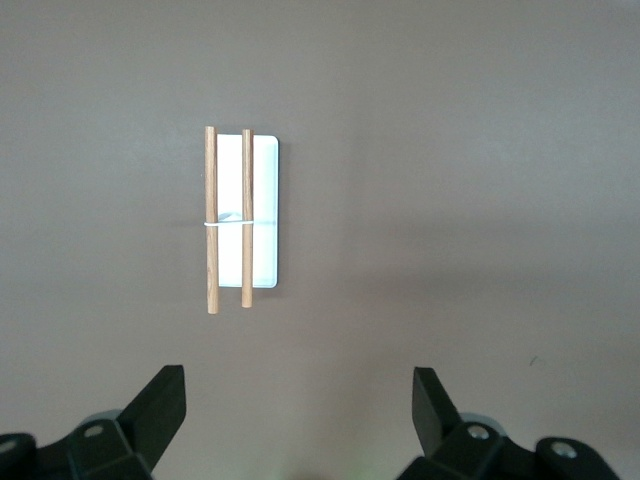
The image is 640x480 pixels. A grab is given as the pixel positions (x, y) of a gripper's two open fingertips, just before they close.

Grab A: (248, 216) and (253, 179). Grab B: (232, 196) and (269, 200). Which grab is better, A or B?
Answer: B

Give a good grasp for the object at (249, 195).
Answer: [[219, 219], [262, 221]]

